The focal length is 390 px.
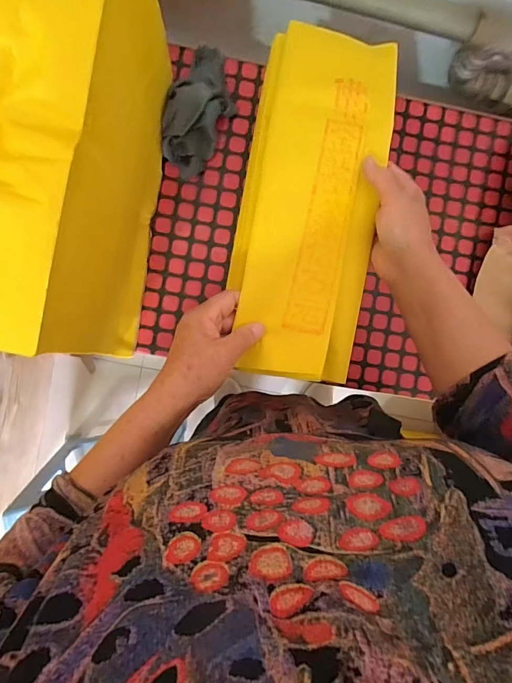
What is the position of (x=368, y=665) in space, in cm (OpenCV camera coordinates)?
(4.0, 11.6, 14.1)

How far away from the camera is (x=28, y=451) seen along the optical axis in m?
1.171

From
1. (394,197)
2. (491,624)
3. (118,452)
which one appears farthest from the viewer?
(394,197)

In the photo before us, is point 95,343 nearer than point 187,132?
Yes

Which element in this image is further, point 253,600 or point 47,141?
point 47,141

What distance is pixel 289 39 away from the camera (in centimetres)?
40.7

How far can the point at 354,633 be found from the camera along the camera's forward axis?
15.0 cm

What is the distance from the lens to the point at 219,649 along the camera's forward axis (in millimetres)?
152

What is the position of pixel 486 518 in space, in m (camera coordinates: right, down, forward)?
(0.120, 0.092, 0.204)

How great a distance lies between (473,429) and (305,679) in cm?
25.6

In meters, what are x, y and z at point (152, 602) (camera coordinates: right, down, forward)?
(-0.046, 0.117, 0.176)

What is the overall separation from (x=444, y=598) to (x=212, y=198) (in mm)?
490

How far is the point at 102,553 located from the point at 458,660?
167mm

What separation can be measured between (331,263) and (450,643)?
30.4 cm

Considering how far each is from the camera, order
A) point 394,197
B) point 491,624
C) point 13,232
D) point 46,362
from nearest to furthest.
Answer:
1. point 491,624
2. point 13,232
3. point 394,197
4. point 46,362

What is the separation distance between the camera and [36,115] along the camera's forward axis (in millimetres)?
301

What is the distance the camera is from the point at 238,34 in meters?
0.609

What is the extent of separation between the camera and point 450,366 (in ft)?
1.122

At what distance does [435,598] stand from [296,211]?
1.077 ft

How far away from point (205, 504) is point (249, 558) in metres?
0.044

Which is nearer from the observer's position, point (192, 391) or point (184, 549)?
point (184, 549)

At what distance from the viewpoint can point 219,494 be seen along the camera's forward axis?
227mm

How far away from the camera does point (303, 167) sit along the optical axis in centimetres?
39.3
